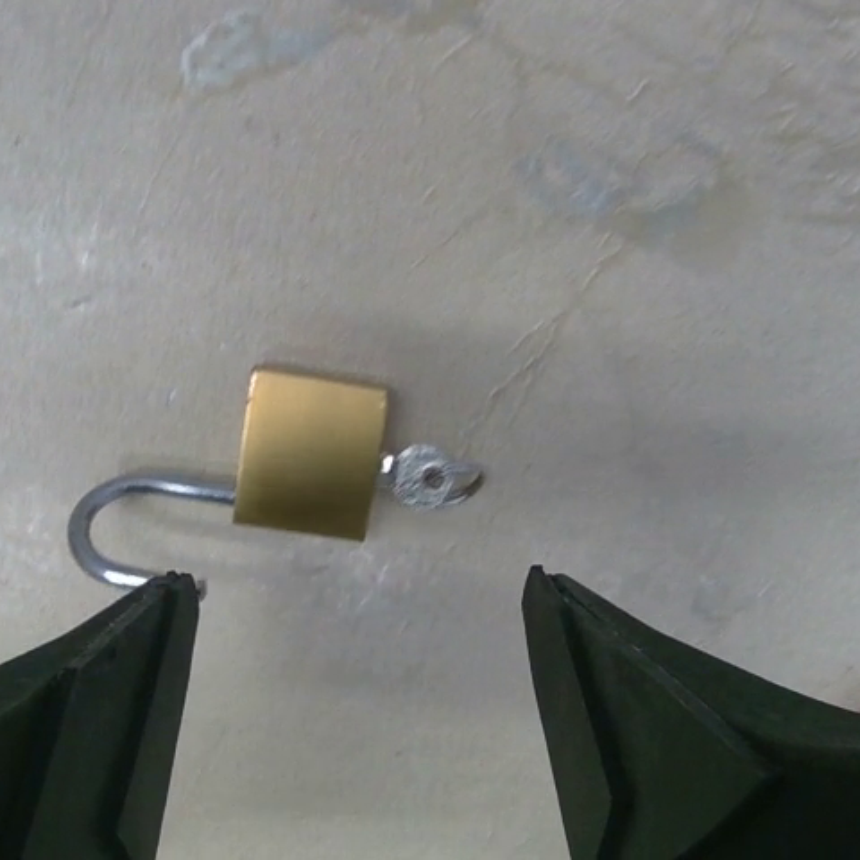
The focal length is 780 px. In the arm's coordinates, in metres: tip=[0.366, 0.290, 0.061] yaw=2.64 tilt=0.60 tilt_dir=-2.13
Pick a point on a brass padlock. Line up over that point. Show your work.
Brass padlock: pixel (312, 464)
Spot straight below the gripper: (358, 524)
Error right in the image ≈ -0.010 m
Error up in the image ≈ 0.015 m
Image right, in the arm's axes = (cos(yaw), sin(yaw)) = (cos(2.64), sin(2.64)) = (-0.877, 0.481)
Image up, in the arm's axes = (-sin(yaw), cos(yaw)) = (-0.481, -0.877)
Move = error right · image right + error up · image up = -0.010 · (-0.877, 0.481) + 0.015 · (-0.481, -0.877) = (0.002, -0.018) m
Target = tip + move = (0.366, 0.290) + (0.002, -0.018) = (0.368, 0.272) m
Length of the move = √(0.002² + (-0.018)²) = 0.018 m
Already lined up (within 0.02 m)? 0.018 < 0.02, so yes
